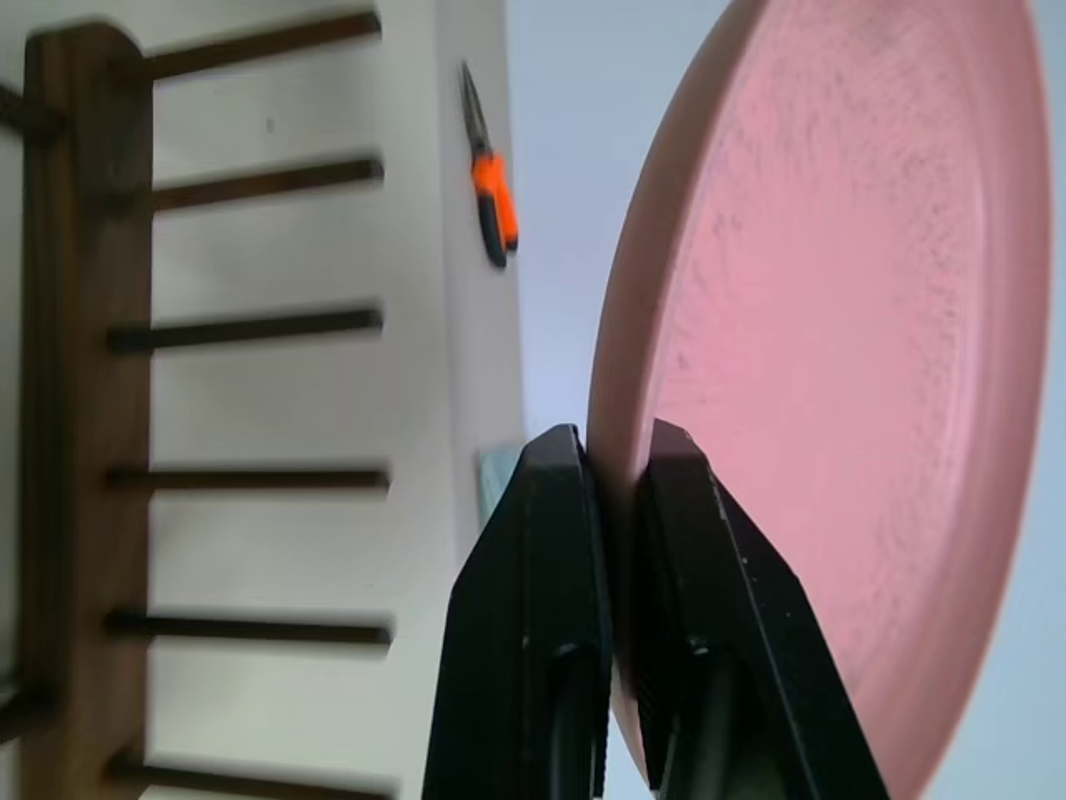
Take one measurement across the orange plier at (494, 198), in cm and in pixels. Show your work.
True size ~ 14.8 cm
Opposite edges: (475, 87), (506, 264)
Size in the image = sqrt((506 - 475)**2 + (264 - 87)**2) = 180 px
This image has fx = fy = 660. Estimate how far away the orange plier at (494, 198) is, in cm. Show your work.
Depth = focal length * true size / size in the image = 660 * 14.8 / 180 = 54.3 cm
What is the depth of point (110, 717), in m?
0.168
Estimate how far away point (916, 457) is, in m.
0.195
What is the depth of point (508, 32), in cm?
62.1
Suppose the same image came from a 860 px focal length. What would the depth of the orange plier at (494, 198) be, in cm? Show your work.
Depth = focal length * true size / size in the image = 860 * 14.8 / 180 = 70.7 cm
